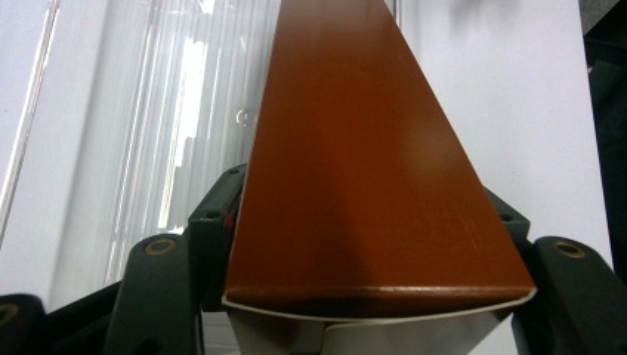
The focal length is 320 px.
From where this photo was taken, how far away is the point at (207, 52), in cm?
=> Roughly 22.2 cm from the viewpoint.
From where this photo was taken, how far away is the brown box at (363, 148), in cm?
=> Roughly 8.5 cm from the viewpoint.
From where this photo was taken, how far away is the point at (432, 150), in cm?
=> Roughly 8.6 cm from the viewpoint.
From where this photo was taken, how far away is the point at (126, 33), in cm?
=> Roughly 22.4 cm from the viewpoint.
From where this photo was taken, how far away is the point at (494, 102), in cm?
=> Roughly 21.6 cm from the viewpoint.
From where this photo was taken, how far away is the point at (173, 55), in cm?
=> Roughly 22.1 cm from the viewpoint.
